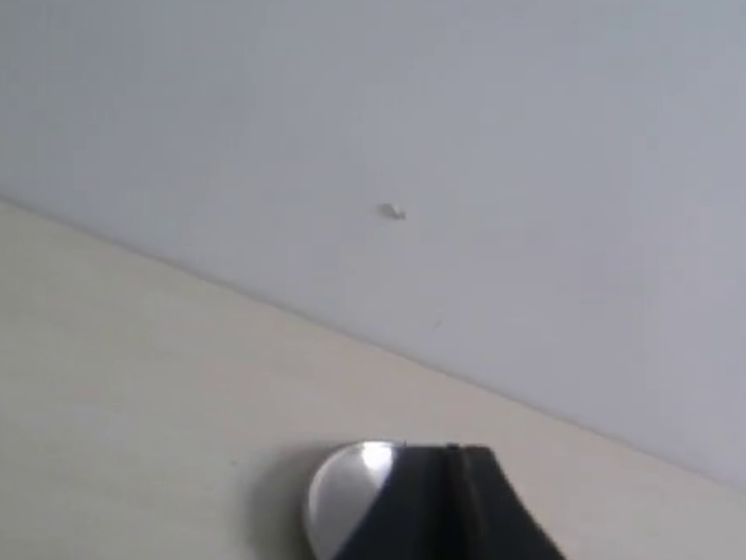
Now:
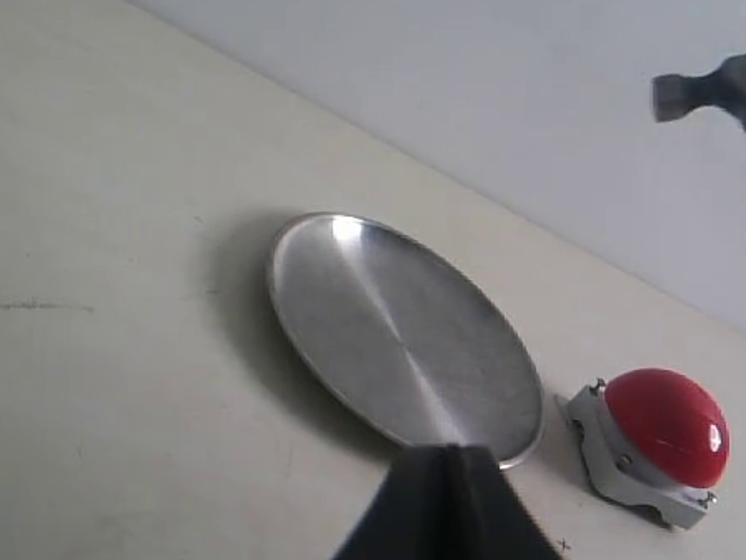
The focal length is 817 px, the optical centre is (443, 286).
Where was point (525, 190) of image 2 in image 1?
[548, 390]
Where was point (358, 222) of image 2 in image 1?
[387, 446]
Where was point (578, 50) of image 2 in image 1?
[579, 258]
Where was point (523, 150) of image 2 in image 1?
[541, 353]
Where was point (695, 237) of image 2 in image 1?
[724, 418]
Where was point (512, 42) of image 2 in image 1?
[516, 258]
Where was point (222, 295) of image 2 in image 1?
[260, 538]
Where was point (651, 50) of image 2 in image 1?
[648, 250]
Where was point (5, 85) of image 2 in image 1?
[60, 360]
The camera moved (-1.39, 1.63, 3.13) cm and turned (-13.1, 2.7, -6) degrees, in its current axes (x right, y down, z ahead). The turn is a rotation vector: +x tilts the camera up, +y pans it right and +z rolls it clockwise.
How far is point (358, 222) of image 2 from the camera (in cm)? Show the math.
Match in image 1: (387, 446)
Lens distortion: small
Corrected for the turn = (387, 446) rotated by (13.1, -2.7, 6) degrees = (343, 249)
Disparity in y = 249 - 222 = 27 px
Pixels from centre = 249 - 286 = -37 px
Depth = (focal length · move down - pixels from centre · move ahead) / disparity = (817 · 1.63 - (-37) · 3.13) / 27 = (1331.71 - (-115.81)) / 27 = 1447.52 / 27 = 53.6 cm
